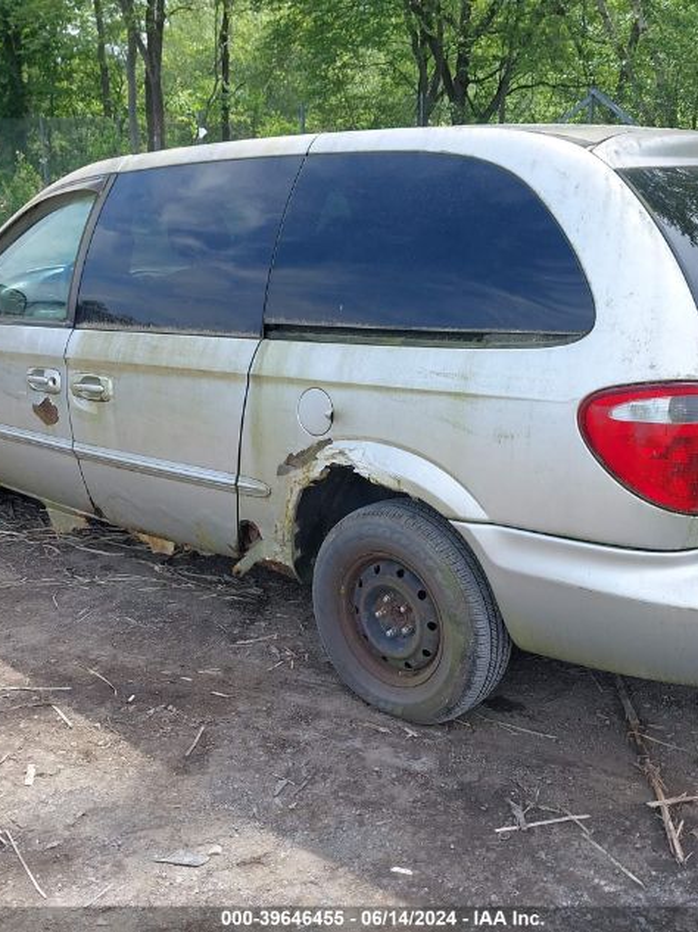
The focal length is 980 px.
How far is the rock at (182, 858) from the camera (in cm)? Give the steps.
Opposite edges: (162, 857), (206, 862)
True span ≈ 12.3 cm
Apparent span = √((206 - 162)² + (862 - 857)²) = 44 px
Depth = focal length · true span / apparent span = 980 · 12.3 / 44 = 274.0 cm
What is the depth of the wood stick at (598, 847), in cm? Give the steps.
Opposite edges: (580, 814), (640, 887)
True span ≈ 26.6 cm
Apparent span = √((640 - 580)² + (887 - 814)²) = 94 px
Depth = focal length · true span / apparent span = 980 · 26.6 / 94 = 277.3 cm
